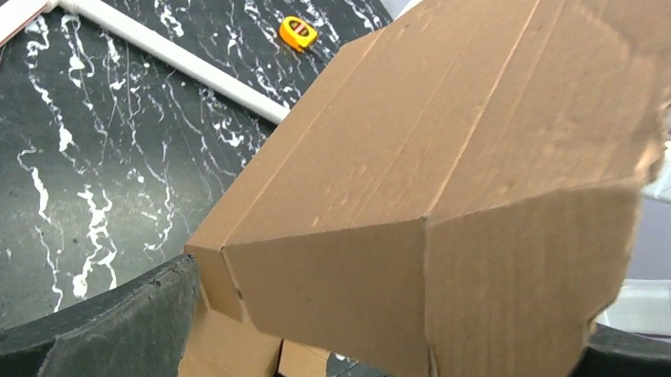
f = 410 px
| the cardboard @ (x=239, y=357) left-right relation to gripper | left |
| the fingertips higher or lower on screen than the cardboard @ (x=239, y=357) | higher |
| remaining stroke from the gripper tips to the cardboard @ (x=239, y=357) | 0.064 m |
